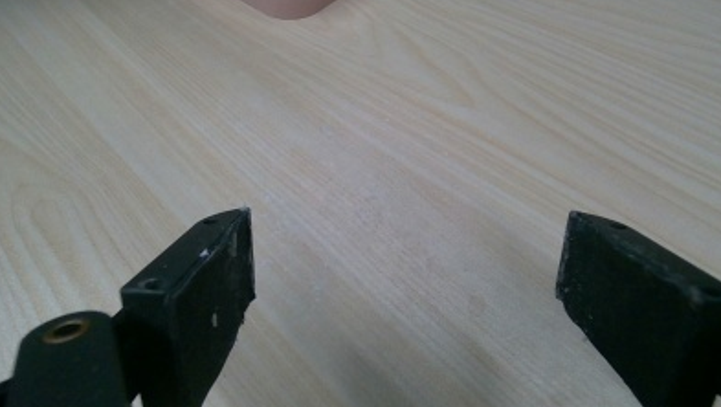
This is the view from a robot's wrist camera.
### Is point [444, 10] nearer the camera than point [428, 94] is? (Y/N)
N

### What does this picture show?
Two black gripper jaws are held open over a pale wood-grain surface, with the edge of a pinkish object just visible at the top.

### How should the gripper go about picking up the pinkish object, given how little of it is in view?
Move the camera to see it fully first.

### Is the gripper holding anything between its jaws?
No, there is nothing between the jaws.

### Camera-to-point [432, 142] range?
roughly 175 mm

### depth of the pale wood-grain worktop near [455, 134]
roughly 177 mm

### What is the true 3D distance from point [298, 241] to the pale wood-grain worktop near [455, 134]?
roughly 84 mm

